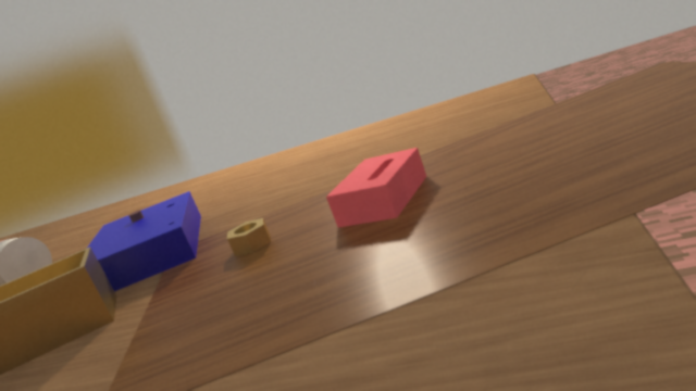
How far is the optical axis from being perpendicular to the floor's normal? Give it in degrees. 16 deg
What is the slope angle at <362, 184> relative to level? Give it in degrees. 1 deg
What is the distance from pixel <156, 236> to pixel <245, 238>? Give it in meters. 0.090 m
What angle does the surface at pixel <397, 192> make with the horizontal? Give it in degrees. 90 deg
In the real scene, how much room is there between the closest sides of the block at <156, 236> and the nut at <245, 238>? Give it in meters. 0.042 m
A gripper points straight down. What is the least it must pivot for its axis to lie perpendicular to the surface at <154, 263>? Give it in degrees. 90 deg
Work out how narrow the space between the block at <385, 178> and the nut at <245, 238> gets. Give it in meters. 0.062 m
